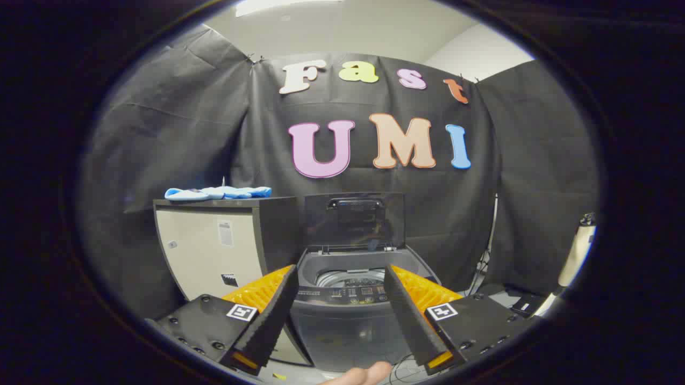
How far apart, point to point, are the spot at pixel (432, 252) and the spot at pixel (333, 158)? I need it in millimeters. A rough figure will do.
742
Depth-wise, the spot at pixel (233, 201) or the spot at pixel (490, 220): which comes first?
spot at pixel (233, 201)
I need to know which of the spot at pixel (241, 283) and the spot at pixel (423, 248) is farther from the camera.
spot at pixel (423, 248)
